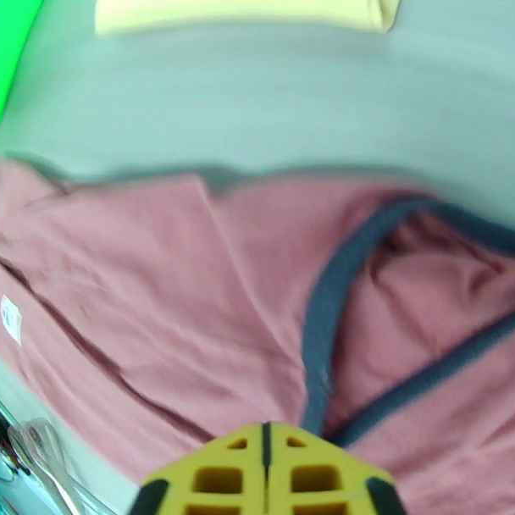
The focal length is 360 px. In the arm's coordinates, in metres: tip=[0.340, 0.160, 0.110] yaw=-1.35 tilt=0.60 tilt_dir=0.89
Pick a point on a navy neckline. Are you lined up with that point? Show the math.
Navy neckline: pixel (334, 305)
Going straight down, the gripper lands at: (349, 352)
Error right in the image ≈ -0.008 m
Error up in the image ≈ 0.025 m
Image right, in the arm's axes = (cos(yaw), sin(yaw)) = (cos(-1.35), sin(-1.35)) = (0.219, -0.976)
Image up, in the arm's axes = (-sin(yaw), cos(yaw)) = (0.976, 0.219)
Move = error right * image right + error up * image up = -0.008 * (0.219, -0.976) + 0.025 * (0.976, 0.219) = (0.023, 0.013) m
Target = tip + move = (0.340, 0.160) + (0.023, 0.013) = (0.363, 0.173) m
Distance to move = sqrt(0.023^2 + 0.013^2) = 0.026 m
Lined up (within 0.02 m)? 0.026 >= 0.02, so no
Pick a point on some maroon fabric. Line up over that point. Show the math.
Maroon fabric: pixel (190, 288)
Going straight down, the gripper lands at: (349, 352)
Error right in the image ≈ -0.099 m
Error up in the image ≈ 0.030 m
Image right, in the arm's axes = (cos(yaw), sin(yaw)) = (cos(-1.35), sin(-1.35)) = (0.219, -0.976)
Image up, in the arm's axes = (-sin(yaw), cos(yaw)) = (0.976, 0.219)
Move = error right * image right + error up * image up = -0.099 * (0.219, -0.976) + 0.030 * (0.976, 0.219) = (0.008, 0.103) m
Target = tip + move = (0.340, 0.160) + (0.008, 0.103) = (0.348, 0.263) m
Distance to move = sqrt(0.008^2 + 0.103^2) = 0.103 m
Lined up before the move (within 0.02 m)? 0.103 >= 0.02, so no
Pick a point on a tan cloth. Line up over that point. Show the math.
Tan cloth: pixel (240, 12)
Going straight down, the gripper lands at: (349, 352)
Error right in the image ≈ -0.056 m
Error up in the image ≈ 0.202 m
Image right, in the arm's axes = (cos(yaw), sin(yaw)) = (cos(-1.35), sin(-1.35)) = (0.219, -0.976)
Image up, in the arm's axes = (-sin(yaw), cos(yaw)) = (0.976, 0.219)
Move = error right * image right + error up * image up = -0.056 * (0.219, -0.976) + 0.202 * (0.976, 0.219) = (0.185, 0.099) m
Target = tip + move = (0.340, 0.160) + (0.185, 0.099) = (0.525, 0.259) m
Distance to move = sqrt(0.185^2 + 0.099^2) = 0.210 m
Lined up before the move (within 0.02 m)? 0.210 >= 0.02, so no
